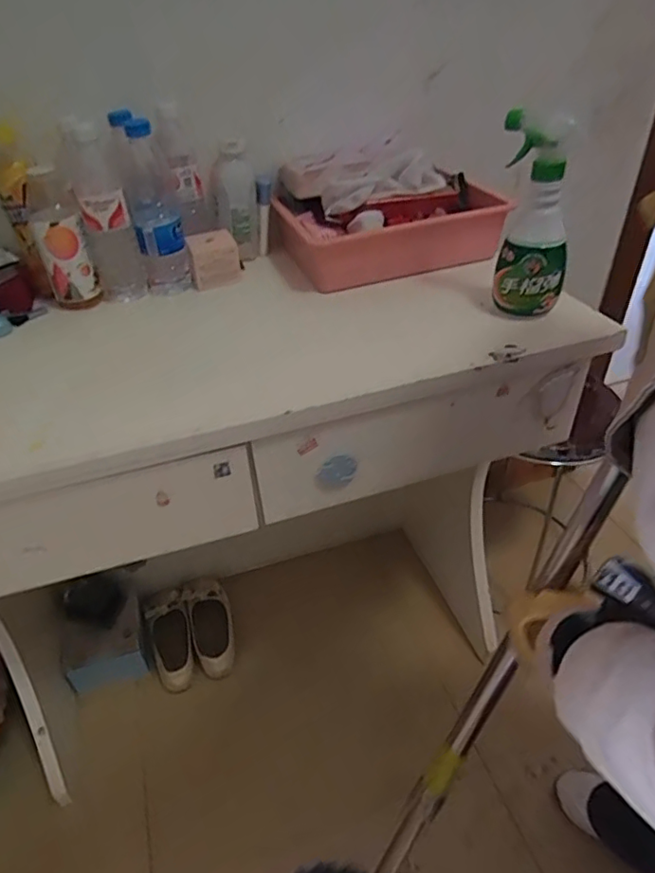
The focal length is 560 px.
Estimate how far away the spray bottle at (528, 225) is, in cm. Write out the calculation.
Endpoints: (526, 111), (510, 316)
Physical span ≈ 23.6 cm
Span in the image = √((526 - 510)² + (316 - 111)²) = 206 px
Distance from the camera = focal length · physical span / span in the image = 560 · 23.6 / 206 = 64.2 cm
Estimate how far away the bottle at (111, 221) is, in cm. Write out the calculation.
Endpoints: (78, 121), (128, 300)
Physical span ≈ 25.9 cm
Span in the image = √((128 - 78)² + (300 - 121)²) = 186 px
Distance from the camera = focal length · physical span / span in the image = 560 · 25.9 / 186 = 78.0 cm
